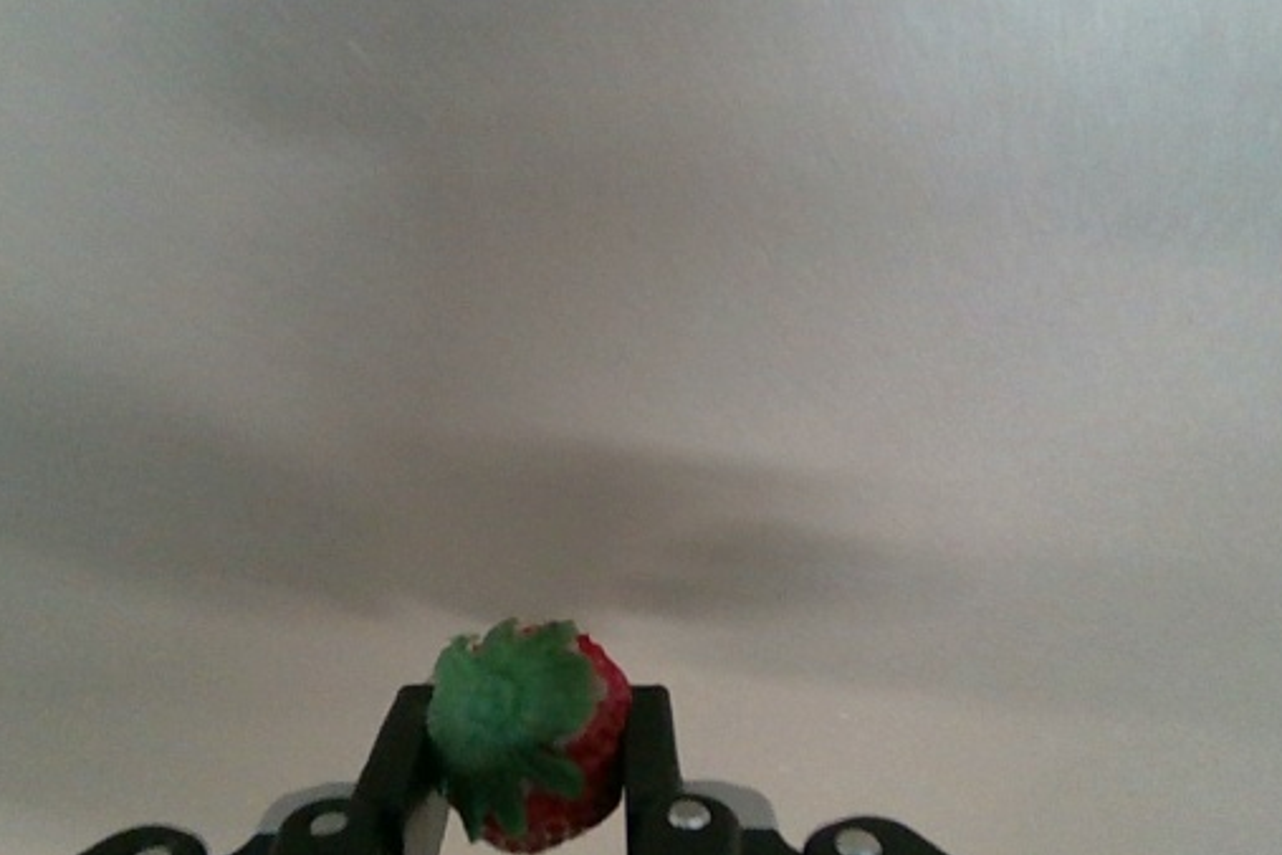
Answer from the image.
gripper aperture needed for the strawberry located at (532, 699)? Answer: 1.1 in.
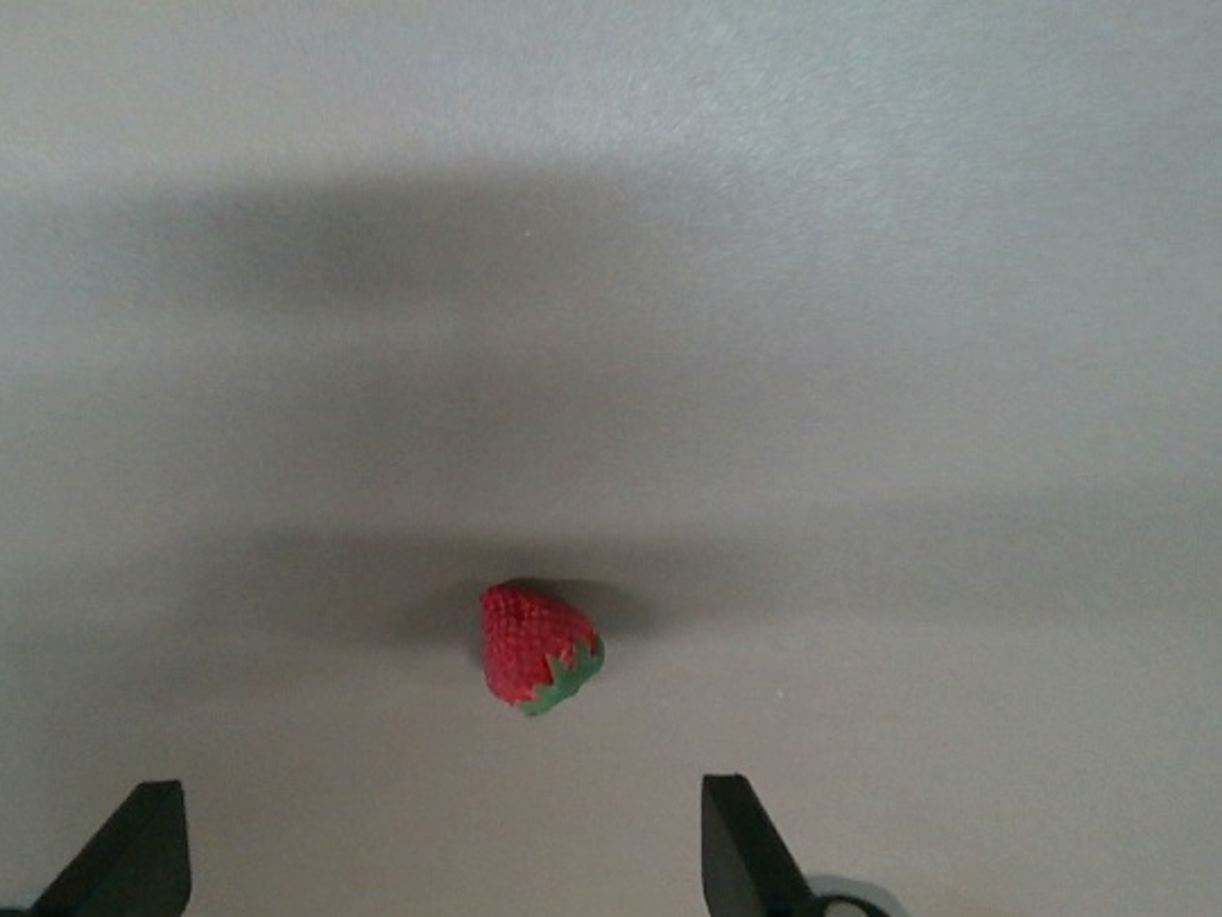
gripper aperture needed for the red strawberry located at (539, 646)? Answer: 1.3 in.
